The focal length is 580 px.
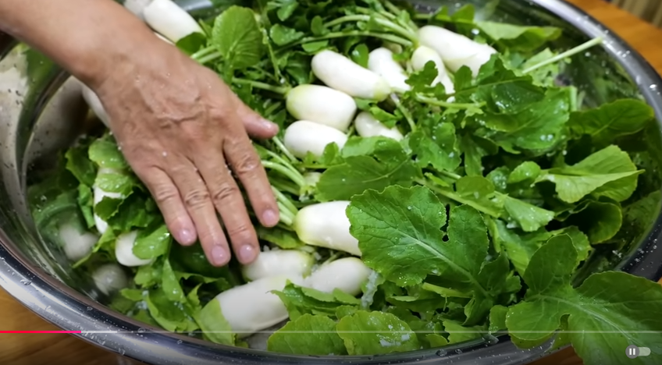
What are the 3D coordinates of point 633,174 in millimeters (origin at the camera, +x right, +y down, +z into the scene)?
(203, -5, 389)

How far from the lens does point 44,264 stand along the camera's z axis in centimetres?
37

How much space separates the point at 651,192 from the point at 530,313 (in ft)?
0.65

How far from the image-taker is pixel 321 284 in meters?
0.40

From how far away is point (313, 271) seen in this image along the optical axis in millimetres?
419

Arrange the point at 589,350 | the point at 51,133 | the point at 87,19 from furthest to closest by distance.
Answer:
the point at 51,133, the point at 87,19, the point at 589,350

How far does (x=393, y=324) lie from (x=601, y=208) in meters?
0.19

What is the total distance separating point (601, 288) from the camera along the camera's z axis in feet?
0.90

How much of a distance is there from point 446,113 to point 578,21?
0.61ft

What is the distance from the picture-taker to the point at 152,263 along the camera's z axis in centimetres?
42

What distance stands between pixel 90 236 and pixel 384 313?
0.84 ft

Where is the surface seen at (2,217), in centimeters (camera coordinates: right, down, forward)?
(-21, 2, 38)

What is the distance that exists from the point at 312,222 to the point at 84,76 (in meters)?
0.19

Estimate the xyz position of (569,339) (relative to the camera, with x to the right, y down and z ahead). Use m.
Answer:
(0.11, 0.07, 0.27)

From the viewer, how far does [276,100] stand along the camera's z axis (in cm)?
50

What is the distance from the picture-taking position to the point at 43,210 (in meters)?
0.43

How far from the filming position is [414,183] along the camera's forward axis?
0.41 m

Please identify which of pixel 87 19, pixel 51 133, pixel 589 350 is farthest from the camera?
pixel 51 133

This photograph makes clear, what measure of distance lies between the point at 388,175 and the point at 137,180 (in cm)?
19

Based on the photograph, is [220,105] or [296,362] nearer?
[296,362]

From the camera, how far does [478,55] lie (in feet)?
1.62

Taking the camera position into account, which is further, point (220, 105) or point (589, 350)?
point (220, 105)

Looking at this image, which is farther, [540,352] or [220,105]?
[220,105]
